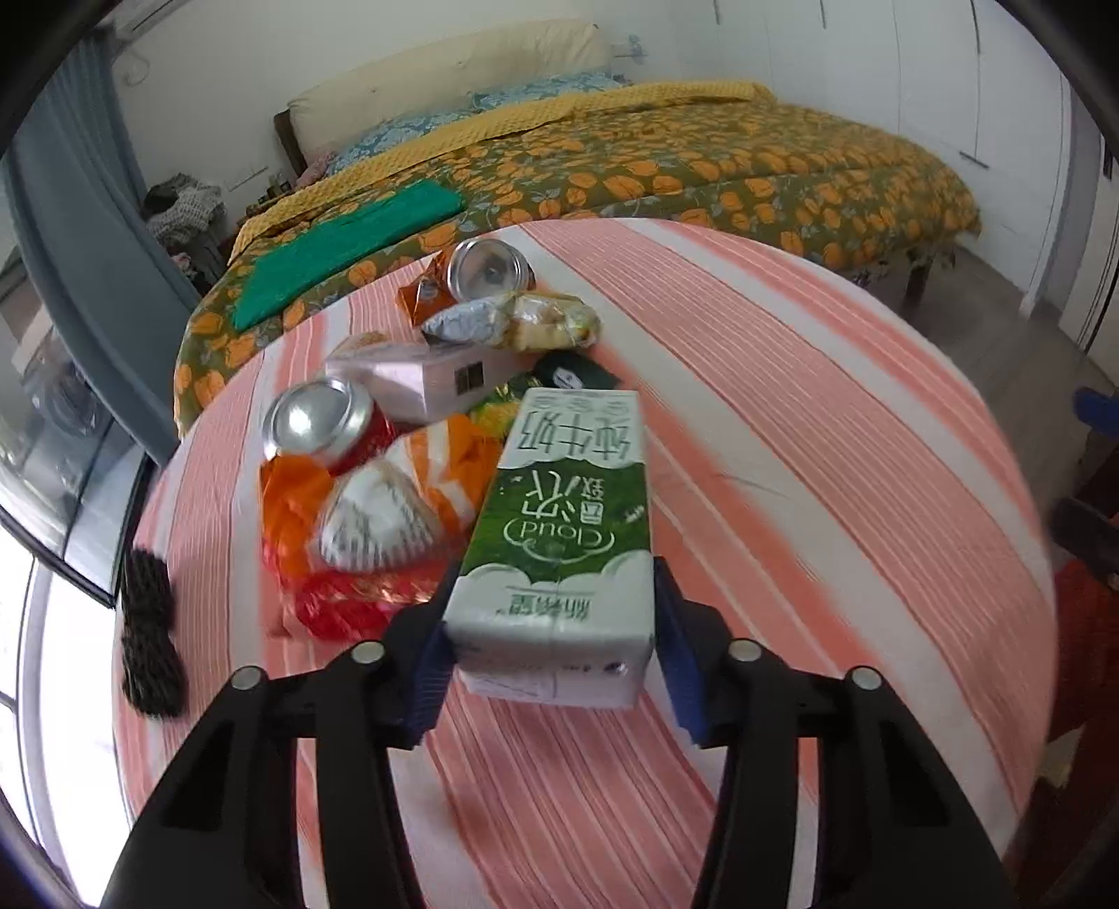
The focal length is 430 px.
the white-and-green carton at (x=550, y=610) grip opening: 4.5 centimetres.
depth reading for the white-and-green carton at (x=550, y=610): 9.2 centimetres.
